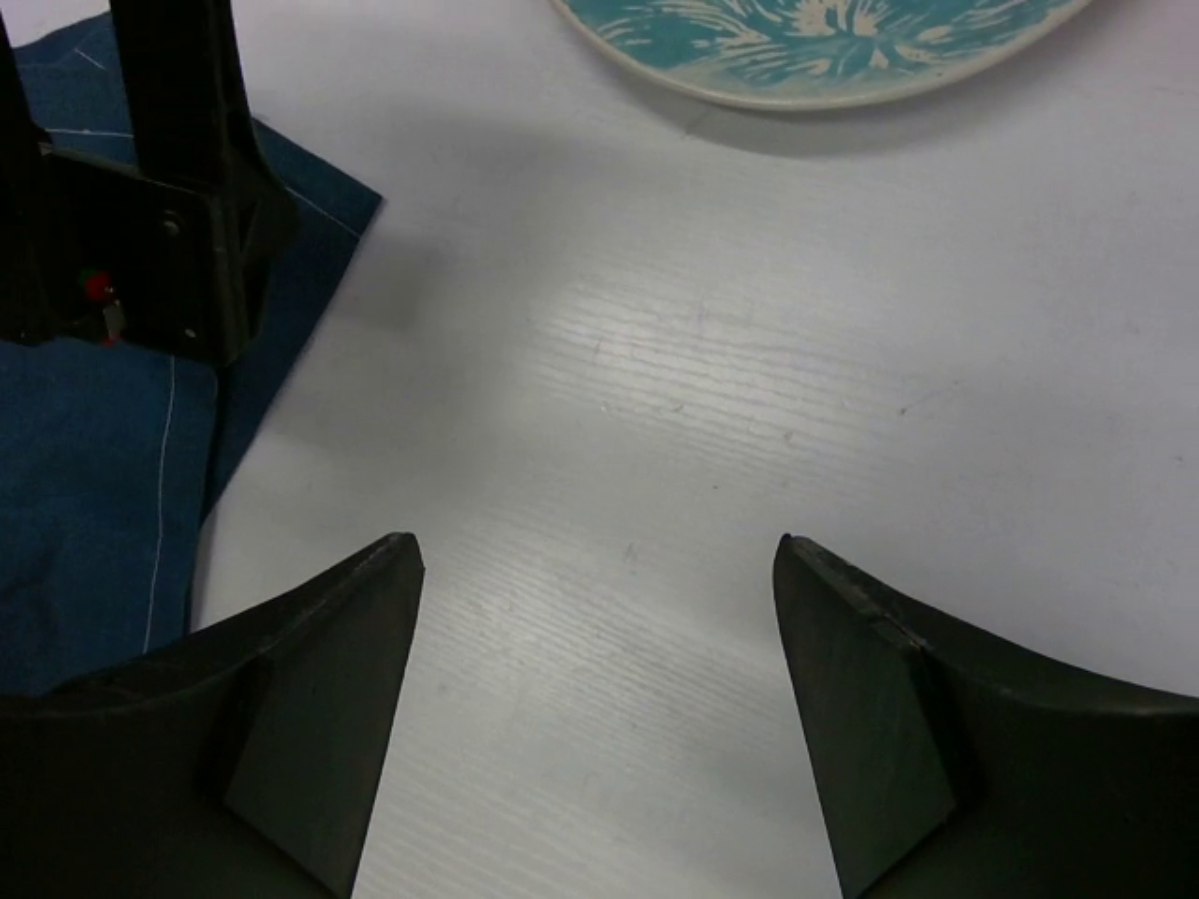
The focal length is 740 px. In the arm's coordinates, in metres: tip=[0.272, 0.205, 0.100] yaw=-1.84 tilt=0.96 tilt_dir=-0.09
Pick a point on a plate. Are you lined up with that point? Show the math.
Plate: at (759, 55)
Spot straight below the gripper: (674, 531)
Offset right in the image: about 0.033 m
Offset up in the image: about 0.147 m
Image right, in the arm's axes = (cos(yaw), sin(yaw)) = (cos(-1.84), sin(-1.84)) = (-0.266, -0.964)
Image up, in the arm's axes = (-sin(yaw), cos(yaw)) = (0.964, -0.266)
Move = offset right * image right + offset up * image up = 0.033 * (-0.266, -0.964) + 0.147 * (0.964, -0.266) = (0.133, -0.071) m
Goal = tip + move = (0.272, 0.205) + (0.133, -0.071) = (0.405, 0.134) m
Distance to move = sqrt(0.133^2 + (-0.071)^2) = 0.151 m
Lined up (within 0.02 m)? 0.151 >= 0.02, so no
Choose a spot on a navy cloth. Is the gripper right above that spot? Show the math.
Navy cloth: at (122, 439)
Spot straight below the gripper: (674, 531)
Offset right in the image: about -0.227 m
Offset up in the image: about 0.037 m
Image right, in the arm's axes = (cos(yaw), sin(yaw)) = (cos(-1.84), sin(-1.84)) = (-0.266, -0.964)
Image up, in the arm's axes = (-sin(yaw), cos(yaw)) = (0.964, -0.266)
Move = offset right * image right + offset up * image up = -0.227 * (-0.266, -0.964) + 0.037 * (0.964, -0.266) = (0.096, 0.209) m
Goal = tip + move = (0.272, 0.205) + (0.096, 0.209) = (0.368, 0.414) m
Distance to move = sqrt(0.096^2 + 0.209^2) = 0.230 m
Lined up (within 0.02 m)? 0.230 >= 0.02, so no
